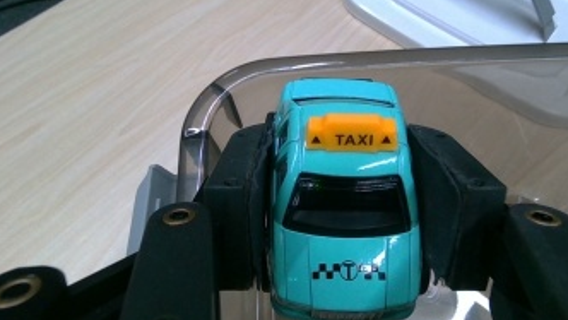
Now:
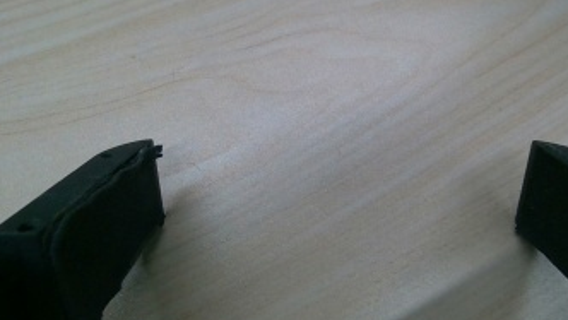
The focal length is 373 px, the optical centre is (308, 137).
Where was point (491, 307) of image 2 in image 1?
out of view
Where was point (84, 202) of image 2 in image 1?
on the gripper
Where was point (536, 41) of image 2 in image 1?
out of view
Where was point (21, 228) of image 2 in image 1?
on the gripper
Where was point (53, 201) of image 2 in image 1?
on the gripper
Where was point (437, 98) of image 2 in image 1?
out of view
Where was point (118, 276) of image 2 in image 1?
on the gripper
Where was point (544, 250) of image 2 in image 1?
on the gripper
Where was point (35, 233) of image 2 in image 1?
on the gripper
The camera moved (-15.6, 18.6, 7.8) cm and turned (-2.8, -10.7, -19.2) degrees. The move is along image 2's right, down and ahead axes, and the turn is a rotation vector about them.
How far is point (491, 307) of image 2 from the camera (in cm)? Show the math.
Same point in image 1: out of view, so can't triangulate
Estimated depth ≈ 8.8 cm
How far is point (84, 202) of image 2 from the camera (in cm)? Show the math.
Same point in image 1: it moves with the camera, so can't triangulate
Estimated depth ≈ 6.2 cm
